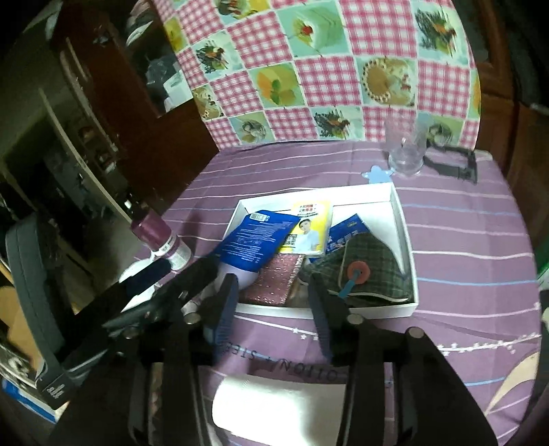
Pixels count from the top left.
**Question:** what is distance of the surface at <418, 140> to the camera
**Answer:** 10.6 inches.

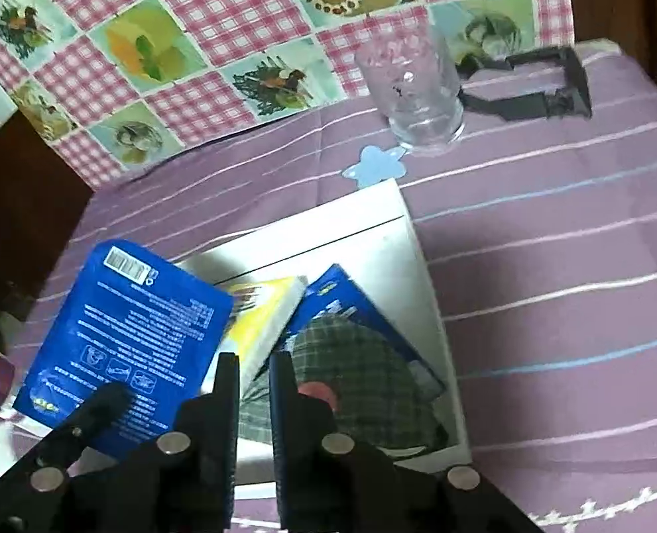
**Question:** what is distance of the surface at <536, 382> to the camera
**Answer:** 8.0 inches.

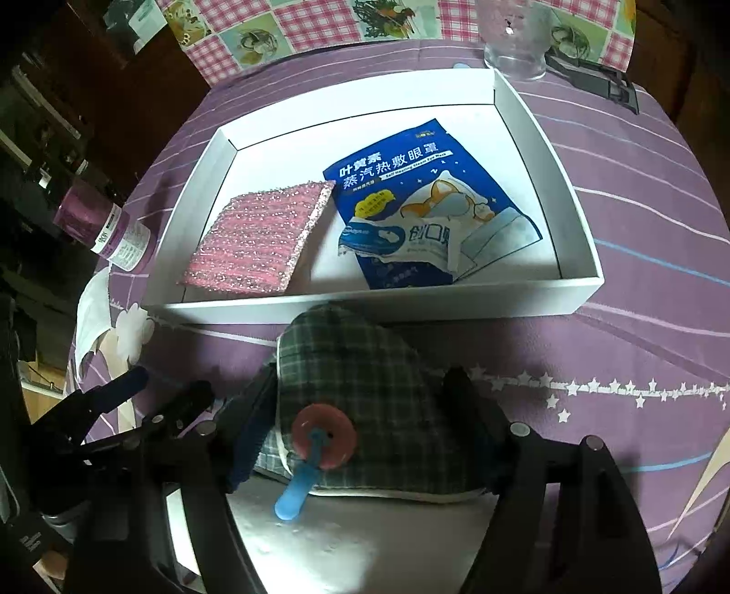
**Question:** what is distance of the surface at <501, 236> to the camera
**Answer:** 5.3 inches.

